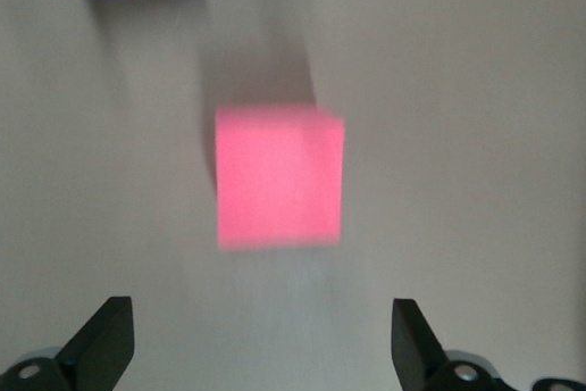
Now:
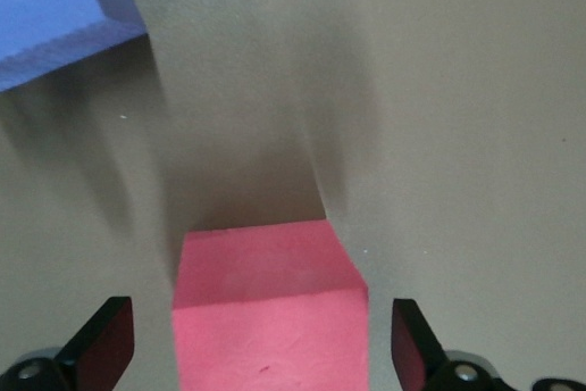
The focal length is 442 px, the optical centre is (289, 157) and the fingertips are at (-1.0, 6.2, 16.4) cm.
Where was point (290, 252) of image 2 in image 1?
[292, 109]
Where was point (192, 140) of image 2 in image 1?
[224, 39]
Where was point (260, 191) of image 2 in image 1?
[271, 80]
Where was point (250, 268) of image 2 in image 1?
[266, 113]
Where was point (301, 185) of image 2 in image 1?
[300, 79]
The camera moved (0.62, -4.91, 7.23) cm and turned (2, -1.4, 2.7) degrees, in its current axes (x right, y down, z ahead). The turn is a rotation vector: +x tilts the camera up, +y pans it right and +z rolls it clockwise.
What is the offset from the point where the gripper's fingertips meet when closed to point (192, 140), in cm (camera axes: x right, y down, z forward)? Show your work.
In image 1: (224, 39)
Lens distortion: small
With the camera's turn undone = (224, 39) rotated by (-2, 1.4, -2.7) degrees = (230, 59)
Shift in y = 59 - 140 = -81 px
Pixels from centre = 59 - 157 = -98 px
Depth = (focal length × move down - pixels from centre × move ahead) / shift = (442 × (-4.91) - (-98) × 7.23) / (-81) = (-2170.22 - (-708.54)) / (-81) = -1461.68 / (-81) = 18.0 cm
Right of the camera = (x - centre x) × depth / focal length = (192 - 289) × 18.0 / 442 = -4.0 cm
Down from the camera = (y - centre y) × depth / focal length = (140 - 157) × 18.0 / 442 = -0.7 cm
Offset = (right, down, depth) - fingertips = (-4.0, -0.7, 18.0) - (-1.0, 6.2, 16.4) = (-3.0, -6.9, 1.6) cm
Between the fingers? no
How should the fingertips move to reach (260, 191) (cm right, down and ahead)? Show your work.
In image 1: (271, 80)
Lens distortion: small
With the camera's turn undone = (271, 80) rotated by (-2, 1.4, -2.7) degrees = (279, 97)
Shift in y = 97 - 191 = -94 px
Pixels from centre = 97 - 157 = -60 px
Depth = (focal length × move down - pixels from centre × move ahead) / shift = (442 × (-4.91) - (-60) × 7.23) / (-94) = (-2170.22 - (-433.8)) / (-94) = -1736.42 / (-94) = 18.5 cm
Right of the camera = (x - centre x) × depth / focal length = (260 - 289) × 18.5 / 442 = -1.2 cm
Down from the camera = (y - centre y) × depth / focal length = (191 - 157) × 18.5 / 442 = 1.4 cm
Offset = (right, down, depth) - fingertips = (-1.2, 1.4, 18.5) - (-1.0, 6.2, 16.4) = (-0.2, -4.8, 2.1) cm
Between the fingers? no
